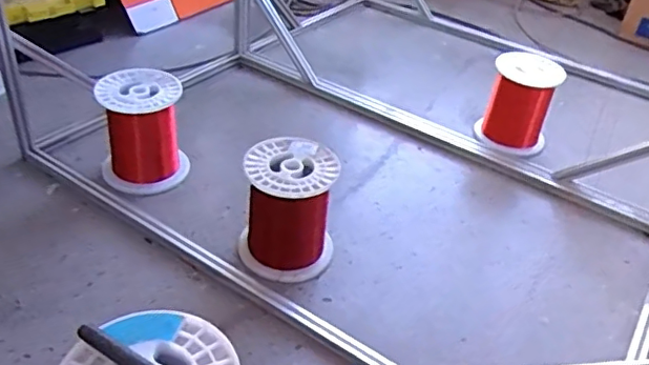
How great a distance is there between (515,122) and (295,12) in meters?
1.154

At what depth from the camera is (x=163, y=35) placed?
2255mm

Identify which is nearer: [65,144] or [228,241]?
[228,241]

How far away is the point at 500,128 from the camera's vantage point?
178.2cm

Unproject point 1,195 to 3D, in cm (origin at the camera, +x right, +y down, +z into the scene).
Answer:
(-78.8, 3.1, 147.8)

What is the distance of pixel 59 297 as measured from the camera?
47.31 inches

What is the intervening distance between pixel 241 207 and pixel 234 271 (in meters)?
0.237

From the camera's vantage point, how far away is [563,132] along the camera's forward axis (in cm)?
211.8

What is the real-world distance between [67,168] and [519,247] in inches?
44.14

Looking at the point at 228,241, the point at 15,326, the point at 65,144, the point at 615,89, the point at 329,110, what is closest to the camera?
the point at 15,326

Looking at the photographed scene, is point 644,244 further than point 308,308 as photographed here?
Yes

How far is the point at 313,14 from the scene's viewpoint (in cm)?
238.6

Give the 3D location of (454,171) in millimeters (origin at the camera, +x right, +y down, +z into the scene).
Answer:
(360, -29, 1676)

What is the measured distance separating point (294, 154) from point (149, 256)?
0.380m

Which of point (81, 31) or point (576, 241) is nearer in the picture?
point (576, 241)

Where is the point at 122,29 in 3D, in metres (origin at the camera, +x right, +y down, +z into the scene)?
(-0.728, -0.548, 2.181)

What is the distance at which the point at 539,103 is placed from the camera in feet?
5.595

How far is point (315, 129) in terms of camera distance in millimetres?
1739

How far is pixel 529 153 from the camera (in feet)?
5.790

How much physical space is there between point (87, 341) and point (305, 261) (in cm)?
72.1

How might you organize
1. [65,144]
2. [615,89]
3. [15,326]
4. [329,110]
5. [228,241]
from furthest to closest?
[615,89]
[329,110]
[65,144]
[228,241]
[15,326]

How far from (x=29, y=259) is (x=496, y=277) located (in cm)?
102.2

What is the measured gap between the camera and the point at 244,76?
195.1cm
